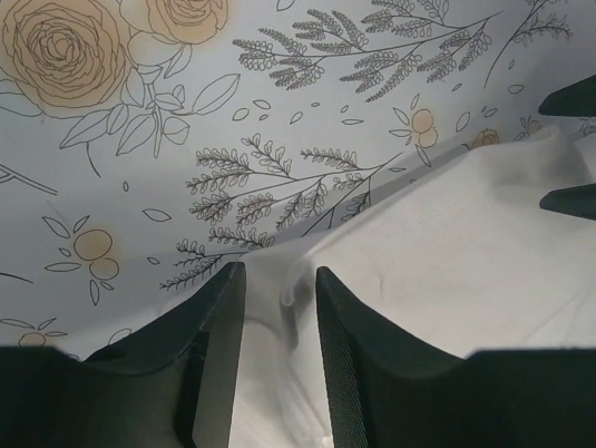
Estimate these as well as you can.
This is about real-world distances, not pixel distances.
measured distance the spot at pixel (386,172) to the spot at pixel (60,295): 5.3 inches.
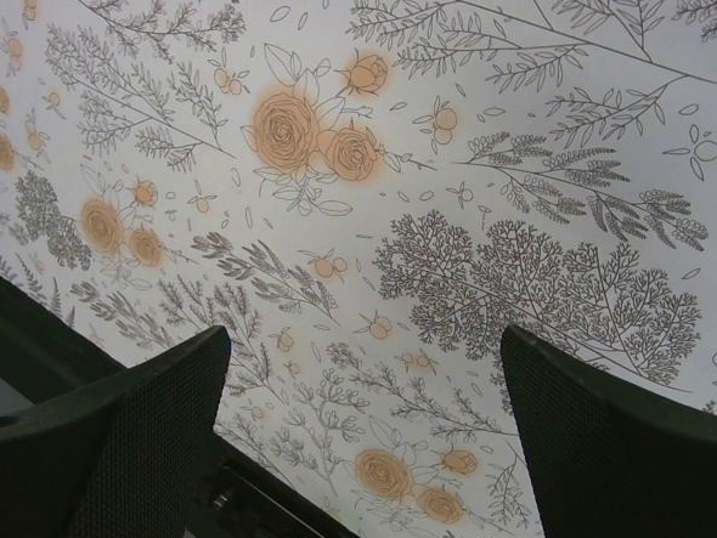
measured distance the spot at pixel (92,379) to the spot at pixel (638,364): 16.1 inches.
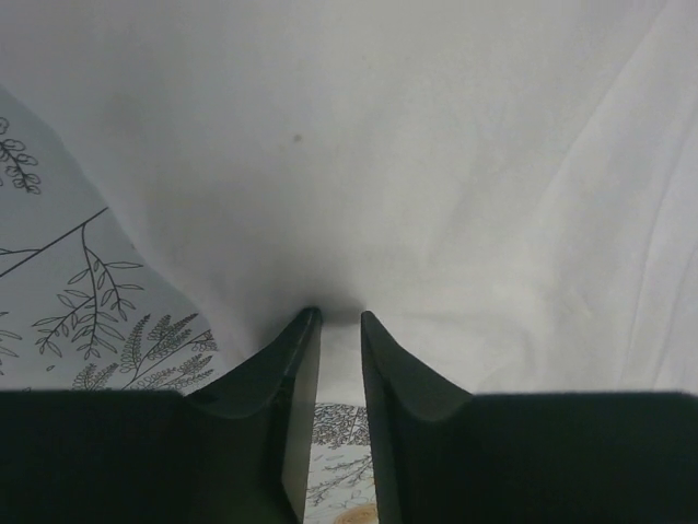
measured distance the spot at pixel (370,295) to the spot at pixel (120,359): 3.4 inches.
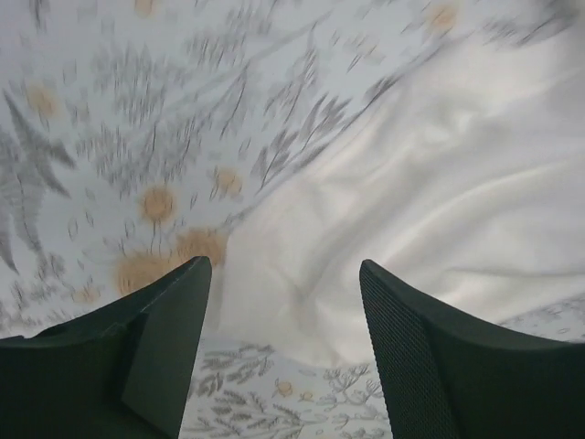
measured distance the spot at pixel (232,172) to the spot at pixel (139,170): 2.1 inches.
